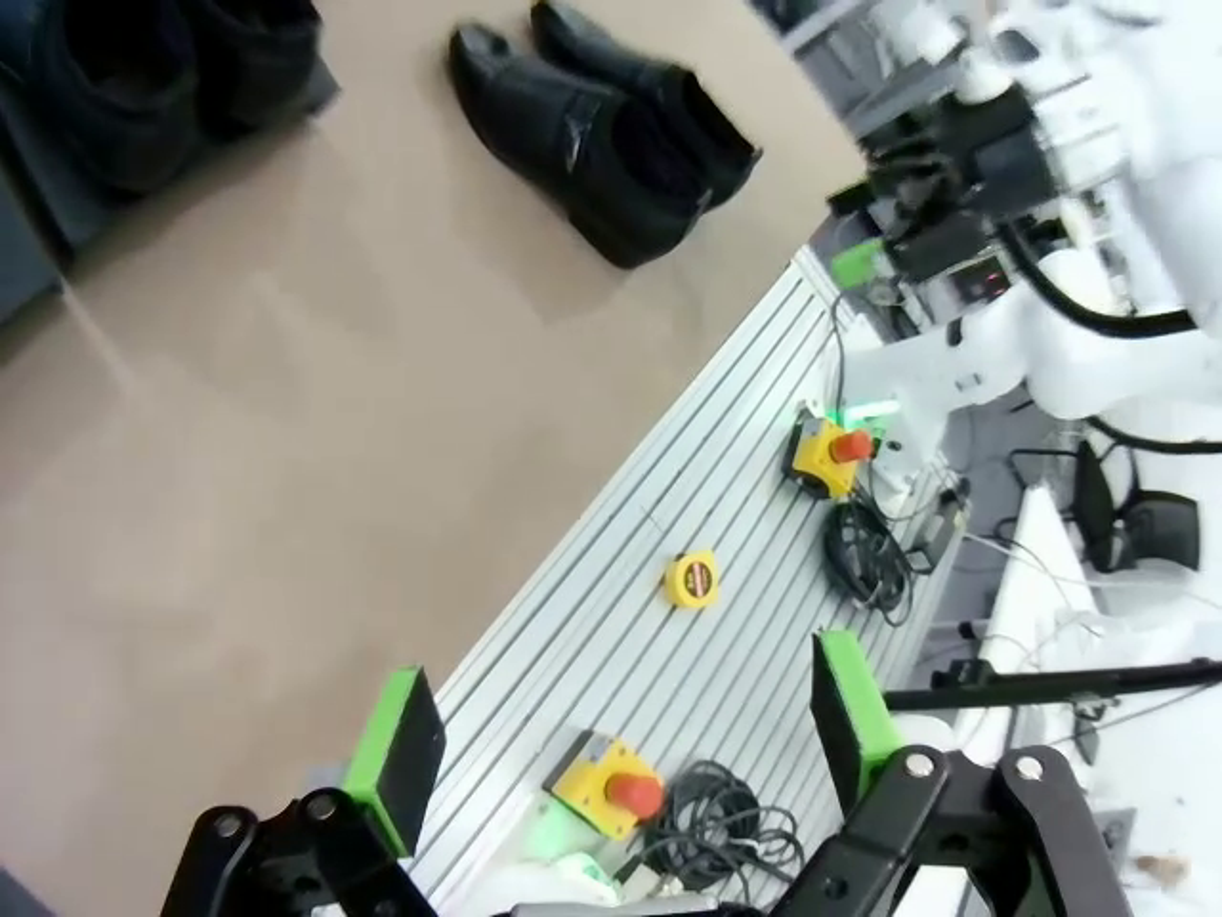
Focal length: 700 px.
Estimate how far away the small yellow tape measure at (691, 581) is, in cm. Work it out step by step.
Actual size ~ 5.8 cm
Opposite edges: (691, 553), (691, 608)
Size in the image = 608 - 553 = 55 px
Depth = focal length * actual size / size in the image = 700 * 5.8 / 55 = 73.8 cm
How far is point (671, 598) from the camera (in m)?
0.729
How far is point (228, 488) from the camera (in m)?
0.382
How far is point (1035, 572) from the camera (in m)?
1.032
